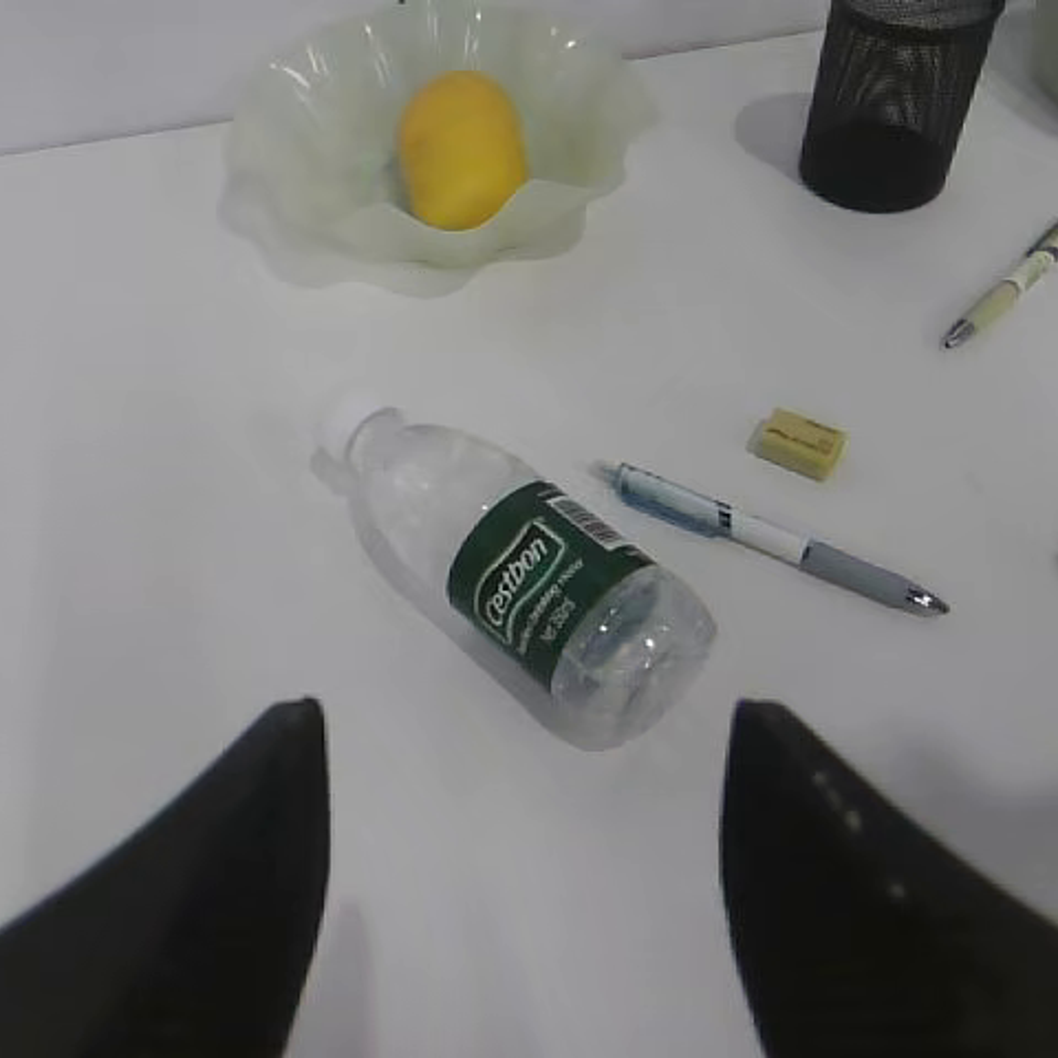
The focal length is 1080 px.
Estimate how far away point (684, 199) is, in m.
0.589
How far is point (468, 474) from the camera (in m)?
0.463
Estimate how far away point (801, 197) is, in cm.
58.6
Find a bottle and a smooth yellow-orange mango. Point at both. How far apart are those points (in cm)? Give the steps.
Bottle: at (602, 627), depth: about 35.2 cm
Smooth yellow-orange mango: at (461, 131), depth: about 53.8 cm
Offset across the image: about 22.8 cm
Depth offset = 53.8 - 35.2 = 18.6 cm
Straight-line distance = sqrt(offset across the image^2 + depth offset^2) = sqrt(22.8^2 + 18.6^2) = 29.4 cm
